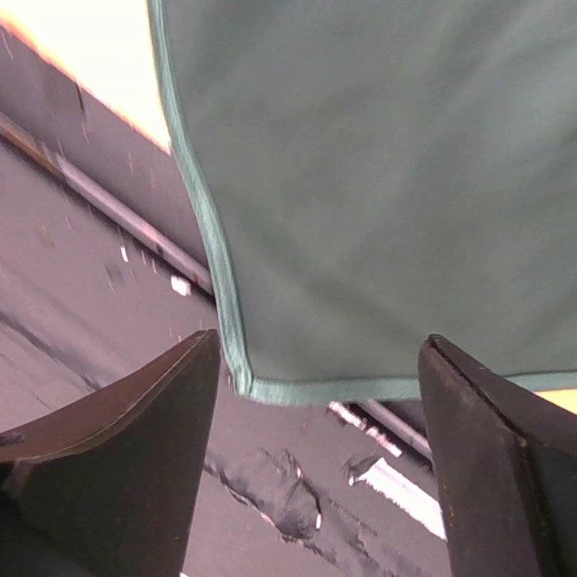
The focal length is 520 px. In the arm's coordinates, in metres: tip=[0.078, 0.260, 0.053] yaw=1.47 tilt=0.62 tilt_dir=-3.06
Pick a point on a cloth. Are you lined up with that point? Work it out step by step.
Cloth: at (534, 155)
Where the gripper would land if lowered straight down: (334, 299)
Gap right in the image ≈ 0.066 m
Gap up in the image ≈ 0.052 m
Image right, in the arm's axes = (cos(yaw), sin(yaw)) = (cos(1.47), sin(1.47)) = (0.101, 0.995)
Image up, in the arm's axes = (-sin(yaw), cos(yaw)) = (-0.995, 0.101)
Move = gap right * image right + gap up * image up = 0.066 * (0.101, 0.995) + 0.052 * (-0.995, 0.101) = (-0.045, 0.071) m
New position = tip + move = (0.078, 0.260) + (-0.045, 0.071) = (0.033, 0.331) m
Length of the move = sqrt((-0.045)^2 + 0.071^2) = 0.084 m
Lined up (within 0.02 m)? 0.084 >= 0.02, so no
